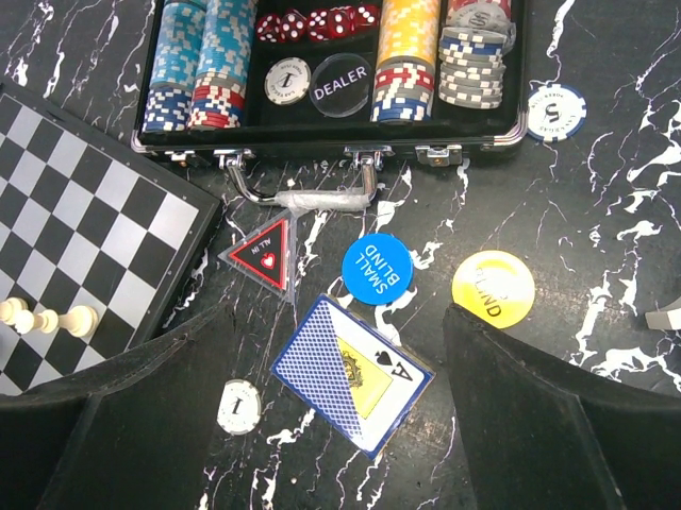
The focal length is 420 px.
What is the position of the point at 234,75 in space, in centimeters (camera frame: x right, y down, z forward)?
(-8.0, -13.8, 31.2)

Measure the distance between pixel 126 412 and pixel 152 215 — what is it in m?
0.29

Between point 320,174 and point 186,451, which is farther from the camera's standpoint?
point 320,174

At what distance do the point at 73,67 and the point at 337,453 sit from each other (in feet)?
1.48

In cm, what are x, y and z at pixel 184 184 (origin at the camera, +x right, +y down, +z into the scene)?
(-12.5, -6.0, 33.1)

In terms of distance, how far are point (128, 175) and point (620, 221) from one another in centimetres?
36.9

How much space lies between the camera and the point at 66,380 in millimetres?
80

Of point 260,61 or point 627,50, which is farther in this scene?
point 260,61

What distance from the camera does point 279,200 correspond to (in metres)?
0.31

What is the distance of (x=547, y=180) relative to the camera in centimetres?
26.9

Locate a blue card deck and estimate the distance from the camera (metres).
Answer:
[351,372], 0.269 metres

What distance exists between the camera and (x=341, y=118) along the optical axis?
1.025 feet

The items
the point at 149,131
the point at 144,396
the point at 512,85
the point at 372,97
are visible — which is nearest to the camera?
the point at 144,396

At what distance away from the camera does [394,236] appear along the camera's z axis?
29.4 cm

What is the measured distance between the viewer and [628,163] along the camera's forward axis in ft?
0.84

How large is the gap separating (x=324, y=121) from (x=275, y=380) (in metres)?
0.20

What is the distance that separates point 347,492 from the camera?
0.28 m

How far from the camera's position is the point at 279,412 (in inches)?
11.88
